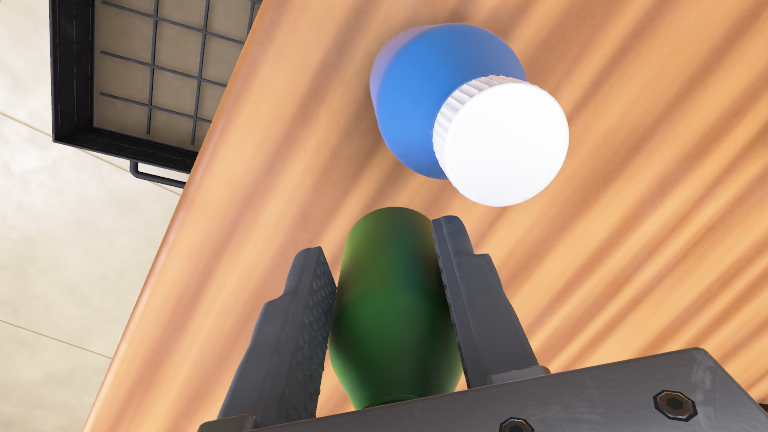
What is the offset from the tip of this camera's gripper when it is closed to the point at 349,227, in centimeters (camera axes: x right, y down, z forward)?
(-2.1, -0.7, 10.2)

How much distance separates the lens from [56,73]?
0.80 meters

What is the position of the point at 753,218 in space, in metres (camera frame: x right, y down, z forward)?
(0.244, 0.002, 0.272)

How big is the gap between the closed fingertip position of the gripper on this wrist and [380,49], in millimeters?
119

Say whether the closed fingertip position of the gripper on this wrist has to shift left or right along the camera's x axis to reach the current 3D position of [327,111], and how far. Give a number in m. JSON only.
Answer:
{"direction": "left", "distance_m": 0.030}

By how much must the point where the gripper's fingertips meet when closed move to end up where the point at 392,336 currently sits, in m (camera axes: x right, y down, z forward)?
(0.003, 0.020, -0.035)

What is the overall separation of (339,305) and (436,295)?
0.03 metres

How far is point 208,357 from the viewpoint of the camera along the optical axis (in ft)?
0.95

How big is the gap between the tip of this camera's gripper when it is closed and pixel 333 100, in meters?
0.11

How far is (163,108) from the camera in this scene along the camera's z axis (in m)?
0.95

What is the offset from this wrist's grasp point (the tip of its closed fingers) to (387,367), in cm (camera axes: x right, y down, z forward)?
(0.2, 2.7, -4.0)

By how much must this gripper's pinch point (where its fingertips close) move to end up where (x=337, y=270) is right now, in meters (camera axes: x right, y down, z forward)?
(-0.029, 0.021, 0.114)

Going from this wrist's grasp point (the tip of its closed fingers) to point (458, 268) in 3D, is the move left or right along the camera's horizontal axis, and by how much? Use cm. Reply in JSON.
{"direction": "right", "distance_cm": 2.1}

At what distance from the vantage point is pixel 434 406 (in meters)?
0.06

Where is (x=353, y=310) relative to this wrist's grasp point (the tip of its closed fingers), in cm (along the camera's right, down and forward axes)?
(-0.9, 1.5, -2.5)

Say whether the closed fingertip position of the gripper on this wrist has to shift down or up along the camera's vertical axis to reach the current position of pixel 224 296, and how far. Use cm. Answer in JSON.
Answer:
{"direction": "down", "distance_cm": 3.8}

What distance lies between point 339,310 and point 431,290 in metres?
0.03

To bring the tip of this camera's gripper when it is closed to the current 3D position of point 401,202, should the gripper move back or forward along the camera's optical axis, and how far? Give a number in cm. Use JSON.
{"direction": "forward", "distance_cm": 9.8}

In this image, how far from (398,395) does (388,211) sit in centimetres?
9.3

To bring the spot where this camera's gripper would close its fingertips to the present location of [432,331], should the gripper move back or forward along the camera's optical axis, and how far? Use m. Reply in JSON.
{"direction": "back", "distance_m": 0.032}
